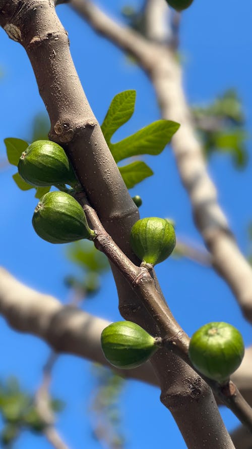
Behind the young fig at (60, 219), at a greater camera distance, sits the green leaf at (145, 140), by 3.2 inches.
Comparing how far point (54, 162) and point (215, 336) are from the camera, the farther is point (54, 162).
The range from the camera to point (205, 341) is 12.5 inches.
